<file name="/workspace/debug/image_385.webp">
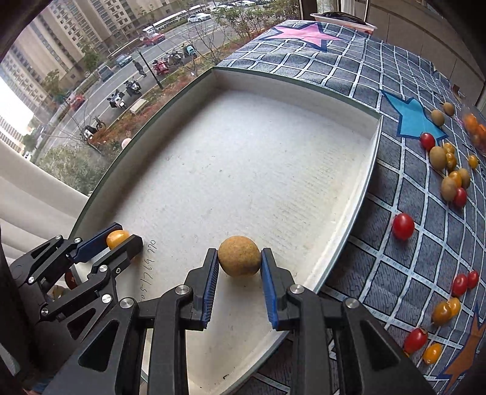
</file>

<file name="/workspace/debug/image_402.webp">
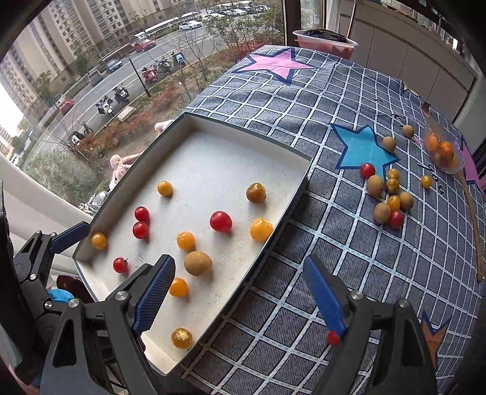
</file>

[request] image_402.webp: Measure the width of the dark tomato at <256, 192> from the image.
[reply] 2 cm
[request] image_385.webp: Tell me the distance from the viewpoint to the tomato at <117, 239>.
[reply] 14 cm
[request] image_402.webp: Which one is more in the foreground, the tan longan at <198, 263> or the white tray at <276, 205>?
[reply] The tan longan
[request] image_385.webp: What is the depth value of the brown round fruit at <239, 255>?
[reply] 11 cm
